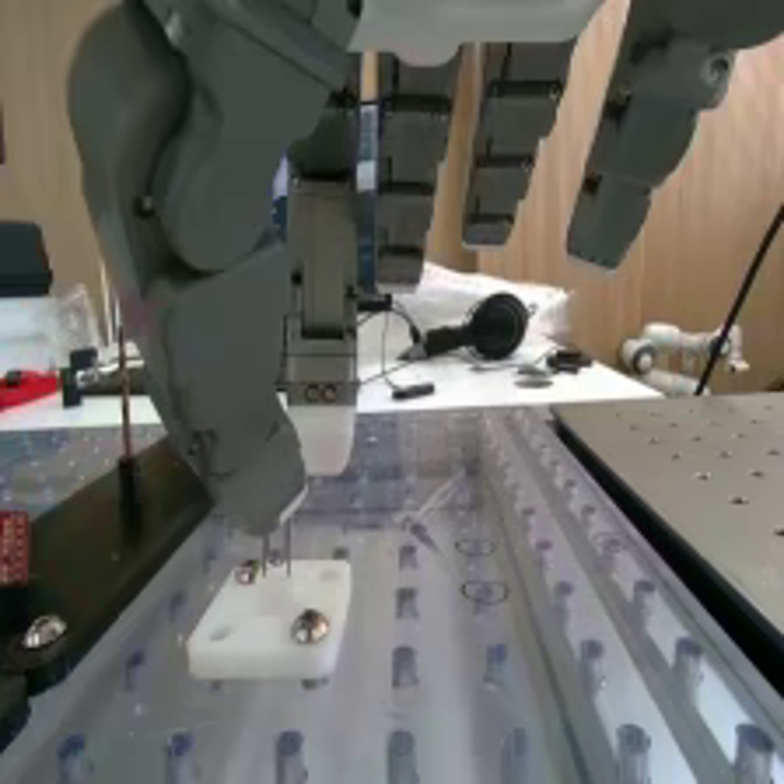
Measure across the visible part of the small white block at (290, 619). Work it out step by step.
Real size: about 3.9 cm
Edge pixels: (204, 619), (344, 619)
Size in pixels = 344 - 204 = 140 px
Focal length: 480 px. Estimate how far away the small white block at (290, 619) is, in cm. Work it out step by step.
Distance from the camera = focal length * real size / size in pixels = 480 * 3.9 / 140 = 13.4 cm
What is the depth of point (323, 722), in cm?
11.0
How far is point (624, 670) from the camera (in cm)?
11.9
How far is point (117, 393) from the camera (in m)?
0.851
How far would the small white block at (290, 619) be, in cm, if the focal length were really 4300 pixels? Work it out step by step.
Distance from the camera = focal length * real size / size in pixels = 4300 * 3.9 / 140 = 119.8 cm
